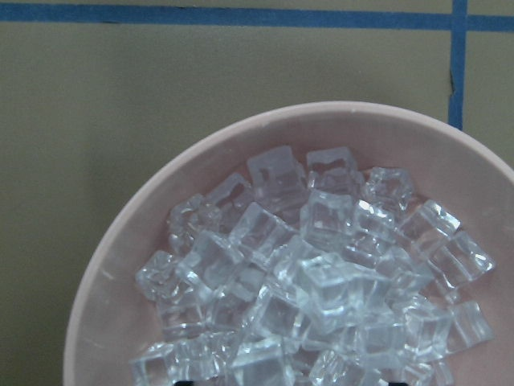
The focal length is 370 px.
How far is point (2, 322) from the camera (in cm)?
22.0
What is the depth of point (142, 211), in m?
0.135
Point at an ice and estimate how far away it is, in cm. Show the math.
Location: (388, 189)
Edge pixels: (368, 178), (410, 198)
Span in pixels = √((410 - 368)² + (198 - 178)²) = 47 px
Real span ≈ 2.3 cm
Distance = focal length · real span / span in pixels = 370 · 2.3 / 47 = 18.1 cm
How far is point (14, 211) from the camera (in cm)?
21.5
